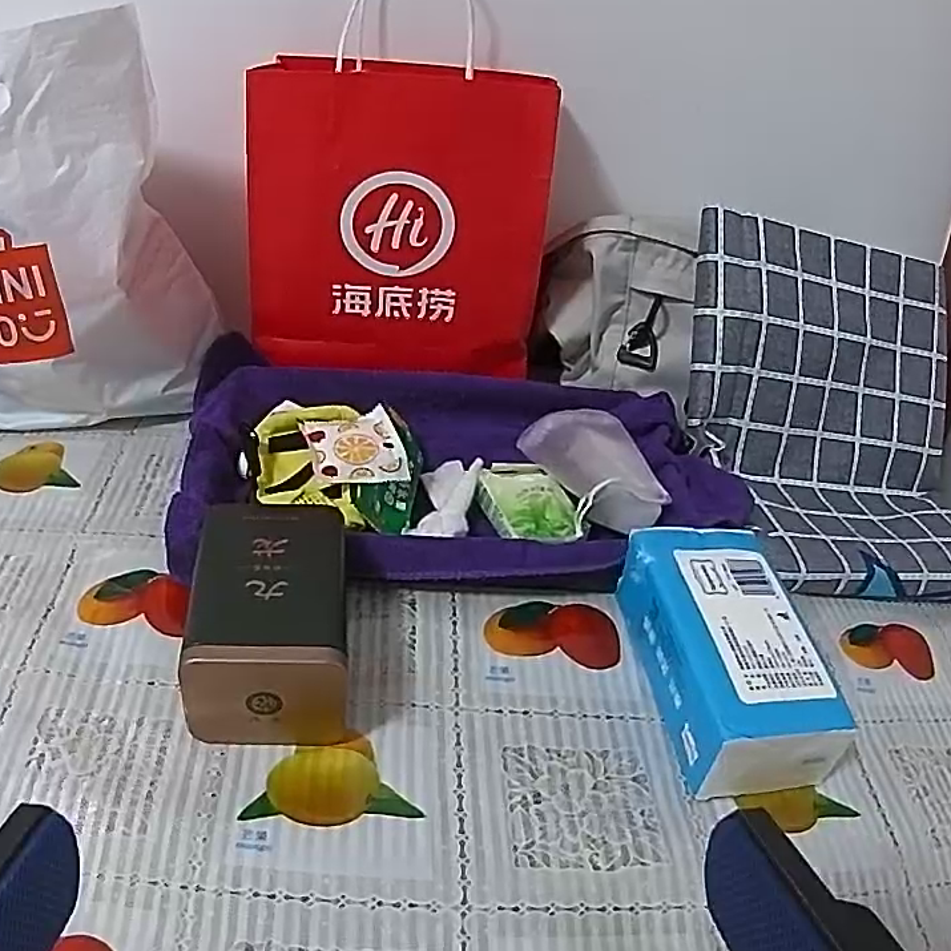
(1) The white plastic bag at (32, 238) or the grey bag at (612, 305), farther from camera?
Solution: the grey bag
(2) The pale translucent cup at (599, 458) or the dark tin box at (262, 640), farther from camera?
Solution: the pale translucent cup
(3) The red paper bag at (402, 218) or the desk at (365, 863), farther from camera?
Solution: the red paper bag
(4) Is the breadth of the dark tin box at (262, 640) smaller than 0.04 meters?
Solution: nope
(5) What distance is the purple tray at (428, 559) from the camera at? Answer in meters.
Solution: about 0.48 meters
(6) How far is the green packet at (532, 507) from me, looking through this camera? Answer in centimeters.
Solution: about 53 centimeters
